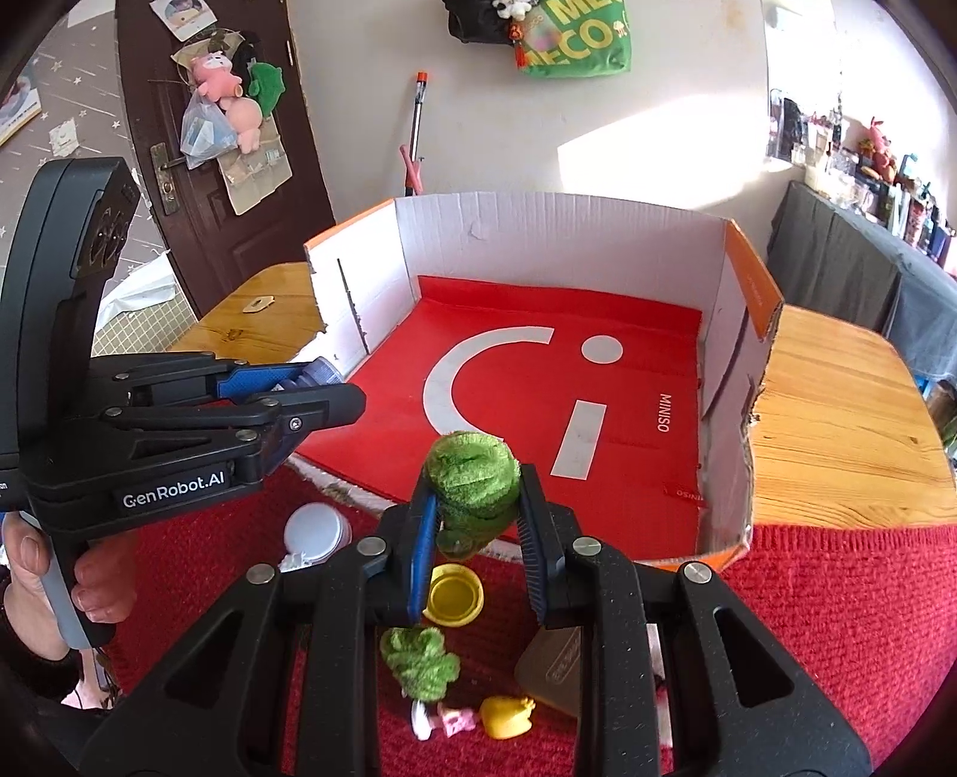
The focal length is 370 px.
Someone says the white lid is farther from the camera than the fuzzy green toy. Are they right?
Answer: yes
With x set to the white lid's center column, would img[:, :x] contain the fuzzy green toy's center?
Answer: no
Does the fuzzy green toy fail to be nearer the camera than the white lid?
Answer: no
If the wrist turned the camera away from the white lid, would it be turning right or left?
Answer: right
